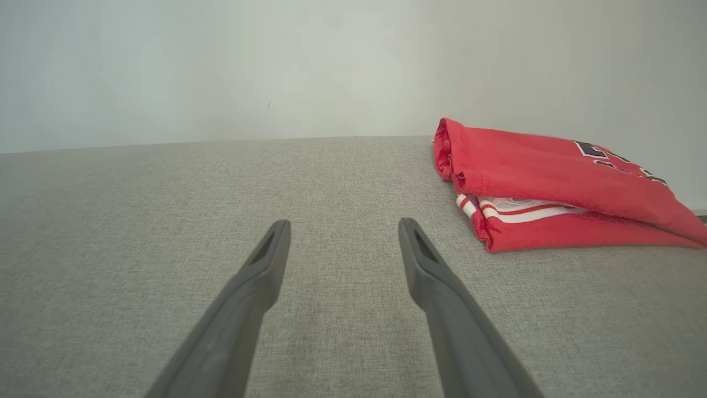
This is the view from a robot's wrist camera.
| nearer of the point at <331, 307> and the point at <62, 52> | The point at <331, 307>. |
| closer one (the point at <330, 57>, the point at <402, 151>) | The point at <402, 151>. |
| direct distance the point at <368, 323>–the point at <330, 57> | 444 millimeters. |
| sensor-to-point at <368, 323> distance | 152 millimeters. |
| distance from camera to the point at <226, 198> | 240 millimeters. |
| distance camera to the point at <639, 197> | 202 millimeters. |
